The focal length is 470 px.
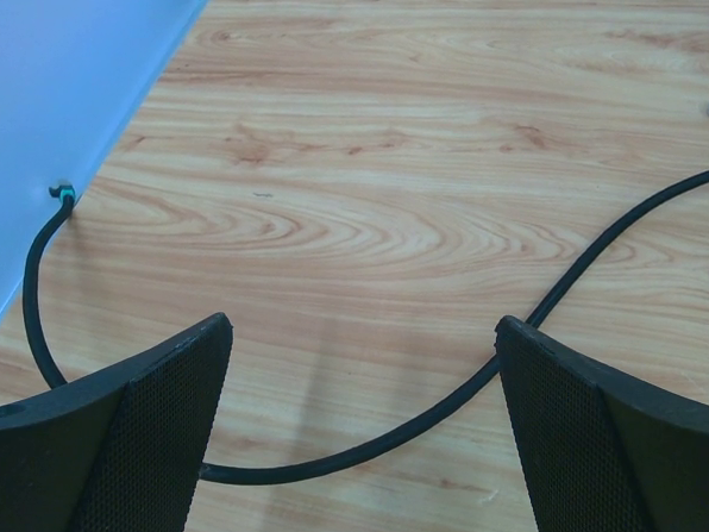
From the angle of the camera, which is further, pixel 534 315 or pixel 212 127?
pixel 212 127

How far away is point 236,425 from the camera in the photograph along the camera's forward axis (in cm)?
22.0

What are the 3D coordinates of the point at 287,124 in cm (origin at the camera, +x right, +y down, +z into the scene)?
(-4.7, -9.9, 32.5)

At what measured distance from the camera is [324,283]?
0.836 ft

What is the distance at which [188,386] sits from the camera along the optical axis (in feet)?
0.380

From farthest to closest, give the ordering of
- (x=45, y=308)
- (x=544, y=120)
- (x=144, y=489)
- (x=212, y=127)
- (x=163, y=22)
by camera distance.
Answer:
(x=163, y=22) > (x=212, y=127) > (x=544, y=120) > (x=45, y=308) > (x=144, y=489)

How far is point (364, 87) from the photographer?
0.336 m

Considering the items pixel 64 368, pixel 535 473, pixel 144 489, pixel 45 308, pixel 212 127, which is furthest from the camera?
pixel 212 127

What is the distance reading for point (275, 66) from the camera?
0.362 metres

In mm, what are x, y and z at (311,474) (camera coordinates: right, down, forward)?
(-19, 90, 200)

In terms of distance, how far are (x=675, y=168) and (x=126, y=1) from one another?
441 millimetres

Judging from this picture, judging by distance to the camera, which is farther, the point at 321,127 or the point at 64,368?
the point at 321,127

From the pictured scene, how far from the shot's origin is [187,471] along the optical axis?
116mm

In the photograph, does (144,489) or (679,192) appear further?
(679,192)

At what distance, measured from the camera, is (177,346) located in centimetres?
11.7

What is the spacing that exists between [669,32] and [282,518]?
0.399m

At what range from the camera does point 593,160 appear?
275 millimetres

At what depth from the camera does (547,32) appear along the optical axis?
1.127 ft

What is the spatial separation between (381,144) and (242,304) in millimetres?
137

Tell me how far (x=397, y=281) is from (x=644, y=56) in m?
0.245

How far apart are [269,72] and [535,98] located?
0.198 m

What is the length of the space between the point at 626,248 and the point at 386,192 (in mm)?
136

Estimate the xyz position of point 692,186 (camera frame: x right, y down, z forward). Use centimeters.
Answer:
(18.9, -4.5, 25.3)
